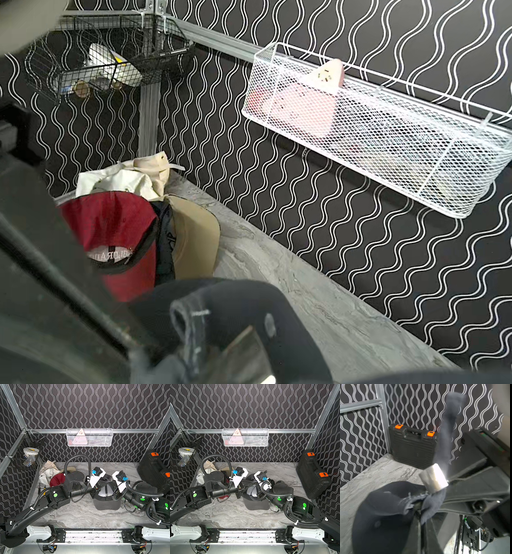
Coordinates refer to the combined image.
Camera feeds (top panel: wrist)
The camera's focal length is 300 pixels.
(1) Give me the direct distance from the spot at pixel (x=258, y=228) to the buckle at (x=241, y=376).
Solution: 80.5 centimetres
(2) If you measured straight from the spot at pixel (x=272, y=84) to the spot at pixel (x=210, y=98) with a ruler, what would you get?
Solution: 30.6 centimetres
(3) how about the buckle at (x=241, y=376), is it farther than 15 centimetres from the camera
(yes/no)
Solution: no
(4) Distance of the spot at pixel (x=177, y=35) from the lens?
Solution: 75.6 centimetres
(5) Could you estimate how far the spot at pixel (x=440, y=225) is from the camera?
Solution: 63.7 centimetres
(6) The spot at pixel (x=191, y=71) — depth?
Solution: 81.9 centimetres
(7) Of the two, the spot at pixel (x=258, y=228) and the spot at pixel (x=97, y=195), which one is farther back?
Solution: the spot at pixel (x=258, y=228)
(8) Say the depth of the spot at pixel (x=272, y=84).
Solution: 55.7 centimetres
